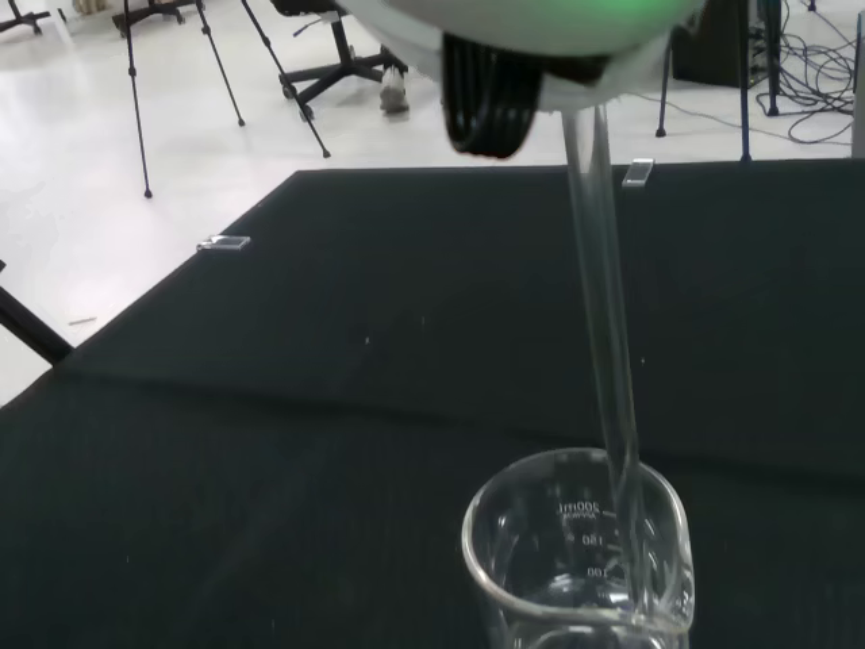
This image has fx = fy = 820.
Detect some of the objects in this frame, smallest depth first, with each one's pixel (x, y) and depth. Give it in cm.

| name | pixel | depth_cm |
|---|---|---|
| glass beaker | [541, 545] | 28.9 |
| black cable | [827, 85] | 265.3 |
| black office chair | [349, 64] | 344.7 |

